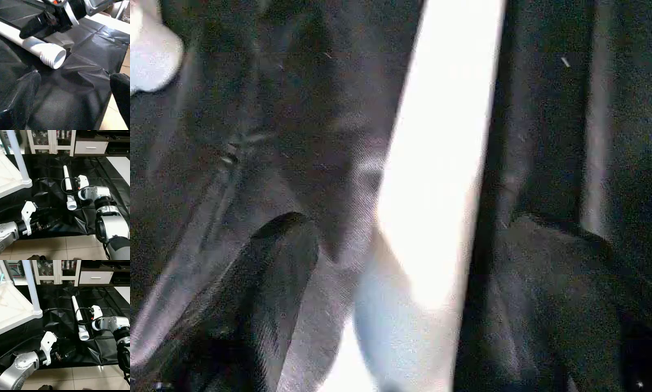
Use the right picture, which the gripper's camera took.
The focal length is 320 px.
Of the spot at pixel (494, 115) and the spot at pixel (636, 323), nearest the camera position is the spot at pixel (636, 323).
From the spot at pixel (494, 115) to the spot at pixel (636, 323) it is 4.1 in.
